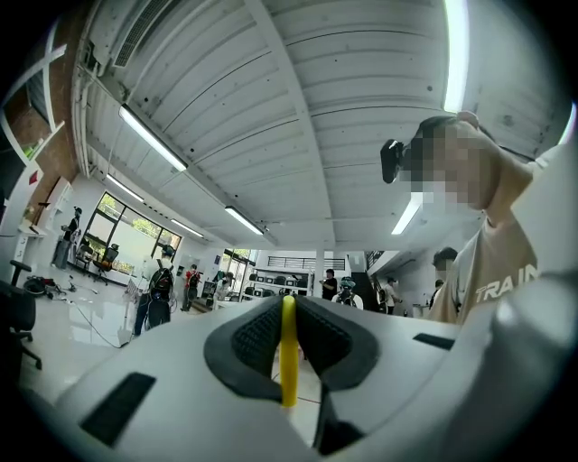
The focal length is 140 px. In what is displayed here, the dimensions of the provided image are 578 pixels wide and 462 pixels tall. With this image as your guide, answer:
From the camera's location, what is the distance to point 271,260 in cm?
515.6

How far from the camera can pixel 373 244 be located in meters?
3.61

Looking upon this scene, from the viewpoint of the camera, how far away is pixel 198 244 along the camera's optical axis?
16.395 ft

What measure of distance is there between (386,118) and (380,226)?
2.45 m

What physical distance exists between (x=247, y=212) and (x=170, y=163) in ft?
6.21

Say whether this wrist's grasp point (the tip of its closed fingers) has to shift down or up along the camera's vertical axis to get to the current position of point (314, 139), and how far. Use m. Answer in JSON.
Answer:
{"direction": "up", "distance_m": 0.956}

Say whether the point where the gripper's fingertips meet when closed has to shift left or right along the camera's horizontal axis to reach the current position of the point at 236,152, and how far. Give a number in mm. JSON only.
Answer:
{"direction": "left", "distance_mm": 720}

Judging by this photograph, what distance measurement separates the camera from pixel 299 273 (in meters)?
3.72

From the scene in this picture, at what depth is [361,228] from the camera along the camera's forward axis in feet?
10.12

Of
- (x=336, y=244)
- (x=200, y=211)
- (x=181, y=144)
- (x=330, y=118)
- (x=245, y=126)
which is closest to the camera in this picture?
(x=330, y=118)

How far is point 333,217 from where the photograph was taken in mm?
2795

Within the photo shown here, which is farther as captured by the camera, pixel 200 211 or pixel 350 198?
pixel 200 211

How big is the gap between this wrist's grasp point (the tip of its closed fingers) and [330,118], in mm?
1662

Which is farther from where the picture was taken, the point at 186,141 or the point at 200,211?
the point at 200,211

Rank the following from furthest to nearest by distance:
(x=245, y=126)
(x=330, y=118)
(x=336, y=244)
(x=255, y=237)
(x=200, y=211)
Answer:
(x=255, y=237) → (x=336, y=244) → (x=200, y=211) → (x=245, y=126) → (x=330, y=118)

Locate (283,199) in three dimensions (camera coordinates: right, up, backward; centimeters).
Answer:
(-7.4, 55.8, -255.5)

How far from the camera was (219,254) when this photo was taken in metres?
5.20

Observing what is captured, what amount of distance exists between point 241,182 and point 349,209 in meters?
2.09

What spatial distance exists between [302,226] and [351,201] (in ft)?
4.66

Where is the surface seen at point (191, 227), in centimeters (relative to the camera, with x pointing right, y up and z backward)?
(-326.9, 4.2, -408.8)

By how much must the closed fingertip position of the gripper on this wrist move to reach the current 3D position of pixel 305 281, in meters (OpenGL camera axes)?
(0.482, -1.315, -3.311)

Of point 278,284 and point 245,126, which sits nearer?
point 245,126

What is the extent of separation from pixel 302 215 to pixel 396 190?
1.87 meters

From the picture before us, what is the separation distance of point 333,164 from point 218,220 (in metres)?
3.36

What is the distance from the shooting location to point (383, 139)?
1.21m

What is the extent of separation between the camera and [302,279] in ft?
11.42

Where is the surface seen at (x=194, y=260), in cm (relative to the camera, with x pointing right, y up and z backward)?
(-365.4, -124.2, -472.5)
